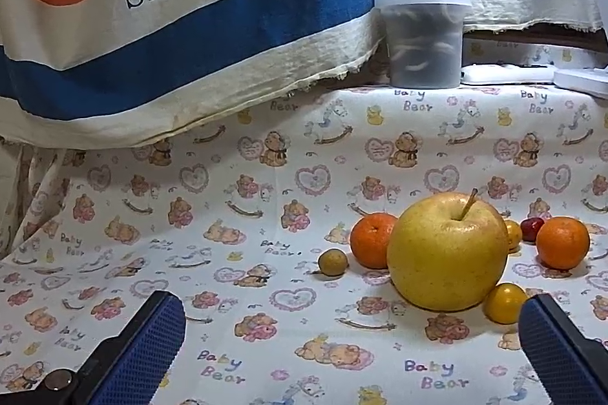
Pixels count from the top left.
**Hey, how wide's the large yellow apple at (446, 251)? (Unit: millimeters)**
About 88 mm

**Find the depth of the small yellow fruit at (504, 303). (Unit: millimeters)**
About 246 mm

